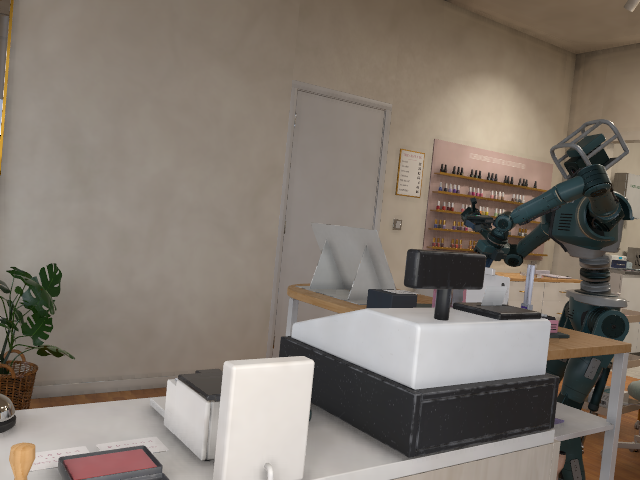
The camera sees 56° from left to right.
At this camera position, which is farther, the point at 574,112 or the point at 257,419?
the point at 574,112

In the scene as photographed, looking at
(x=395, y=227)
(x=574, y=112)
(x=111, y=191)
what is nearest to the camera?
(x=111, y=191)

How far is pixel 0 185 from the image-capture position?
122.80 inches

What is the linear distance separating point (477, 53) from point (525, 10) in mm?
482

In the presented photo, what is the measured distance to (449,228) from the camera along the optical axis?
501.6 cm

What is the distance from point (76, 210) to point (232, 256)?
100.9cm

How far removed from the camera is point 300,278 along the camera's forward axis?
4.250 m

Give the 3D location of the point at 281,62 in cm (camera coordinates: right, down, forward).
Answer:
(-25.6, -118.0, 399.0)

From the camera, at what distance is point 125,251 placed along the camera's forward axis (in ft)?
11.539

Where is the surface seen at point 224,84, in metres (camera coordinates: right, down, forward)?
(-0.601, -0.978, 3.775)

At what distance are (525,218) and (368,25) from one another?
285.2 centimetres

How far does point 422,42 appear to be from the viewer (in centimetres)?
467.9

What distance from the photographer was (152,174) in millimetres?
3567

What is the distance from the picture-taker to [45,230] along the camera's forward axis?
10.699 ft

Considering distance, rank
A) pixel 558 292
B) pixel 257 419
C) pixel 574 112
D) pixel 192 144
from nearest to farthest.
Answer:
pixel 257 419, pixel 192 144, pixel 558 292, pixel 574 112

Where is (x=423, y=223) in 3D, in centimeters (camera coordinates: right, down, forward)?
(83.8, -13.4, 486.0)

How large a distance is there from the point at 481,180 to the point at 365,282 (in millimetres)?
3193

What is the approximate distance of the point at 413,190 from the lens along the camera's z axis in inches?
186.97

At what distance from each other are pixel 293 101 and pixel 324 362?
10.565ft

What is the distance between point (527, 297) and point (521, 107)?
4009 millimetres

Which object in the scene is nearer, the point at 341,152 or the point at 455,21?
the point at 341,152

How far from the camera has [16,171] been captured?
315.5 cm

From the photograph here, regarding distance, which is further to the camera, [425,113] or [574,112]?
[574,112]
